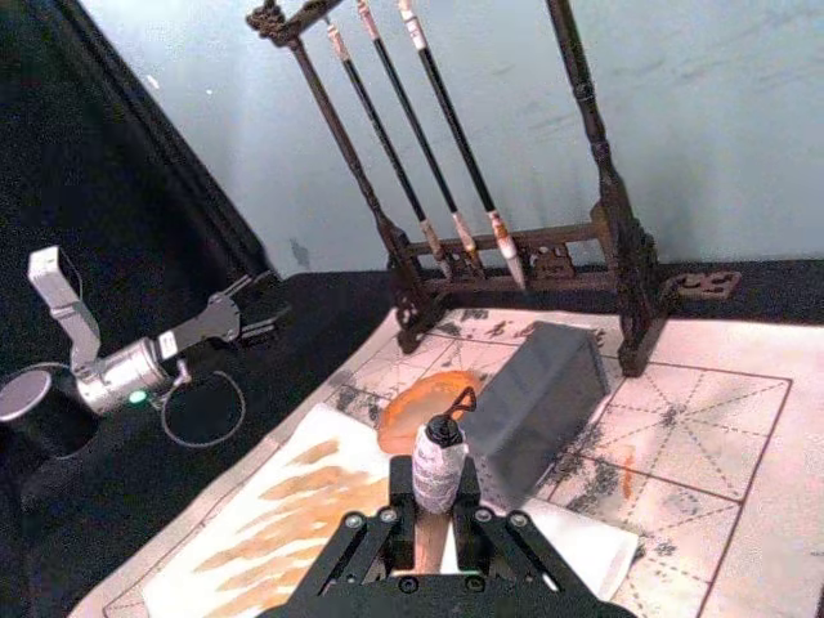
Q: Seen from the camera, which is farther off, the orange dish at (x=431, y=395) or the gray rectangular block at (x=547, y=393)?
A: The orange dish is more distant.
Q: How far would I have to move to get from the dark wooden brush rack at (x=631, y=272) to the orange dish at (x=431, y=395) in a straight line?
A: The distance is about 7.8in.
